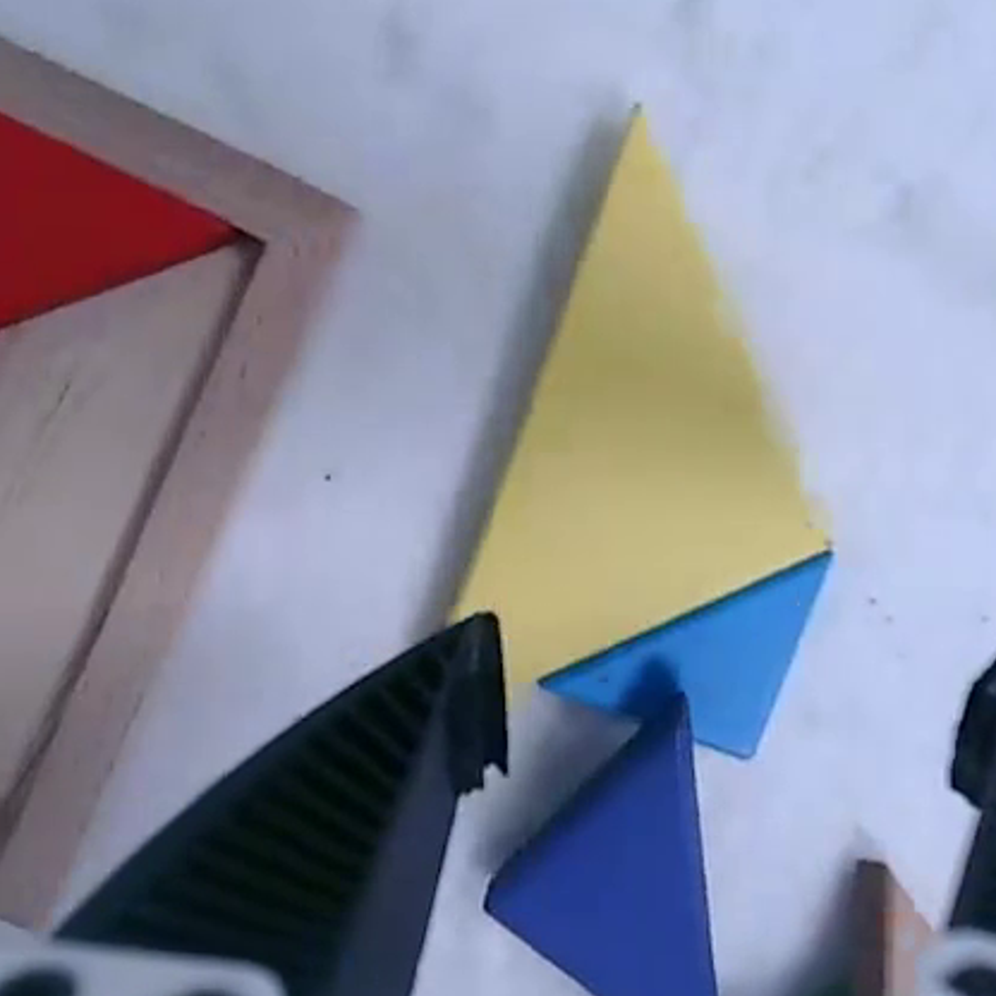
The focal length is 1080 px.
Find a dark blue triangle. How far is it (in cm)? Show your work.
Pixel: (626, 901)
Opposite edges: (486, 899), (705, 878)
Size in pixels = √((705 - 486)² + (899 - 878)²) = 220 px
Real size ≈ 3.4 cm
Distance from the camera = focal length · real size / size in pixels = 1080 · 3.4 / 220 = 16.7 cm
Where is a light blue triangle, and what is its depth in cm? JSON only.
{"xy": [717, 645], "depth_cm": 16.2}
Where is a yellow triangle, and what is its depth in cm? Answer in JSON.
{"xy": [652, 456], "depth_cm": 15.9}
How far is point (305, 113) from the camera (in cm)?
16.4
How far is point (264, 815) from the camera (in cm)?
9.5
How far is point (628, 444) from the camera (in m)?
0.159
